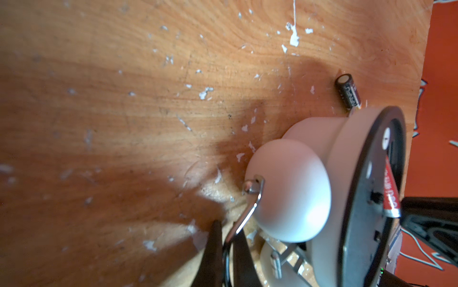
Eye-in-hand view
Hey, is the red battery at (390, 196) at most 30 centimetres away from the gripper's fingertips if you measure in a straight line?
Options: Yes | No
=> Yes
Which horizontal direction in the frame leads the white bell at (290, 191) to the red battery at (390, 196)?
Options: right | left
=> right
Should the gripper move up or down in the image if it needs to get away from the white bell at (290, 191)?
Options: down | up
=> down
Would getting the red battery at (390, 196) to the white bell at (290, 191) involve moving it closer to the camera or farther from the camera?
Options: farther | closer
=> closer
